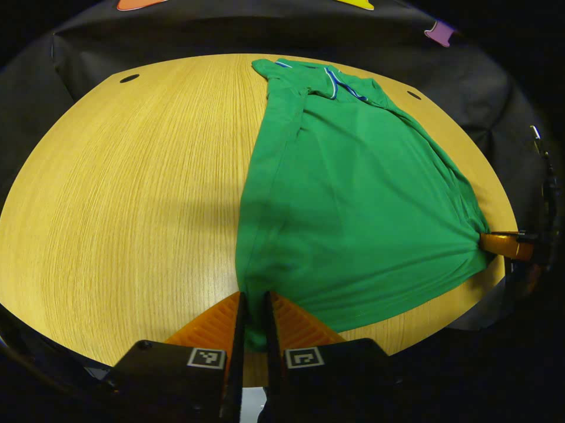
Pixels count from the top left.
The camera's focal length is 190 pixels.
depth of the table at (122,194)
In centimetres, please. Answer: ~12.7 centimetres
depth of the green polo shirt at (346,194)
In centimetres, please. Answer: ~16.9 centimetres
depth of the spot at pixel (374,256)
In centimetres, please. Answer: ~14.8 centimetres
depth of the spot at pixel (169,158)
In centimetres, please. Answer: ~15.4 centimetres
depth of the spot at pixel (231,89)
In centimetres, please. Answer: ~22.6 centimetres
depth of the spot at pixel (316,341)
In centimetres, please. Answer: ~7.5 centimetres
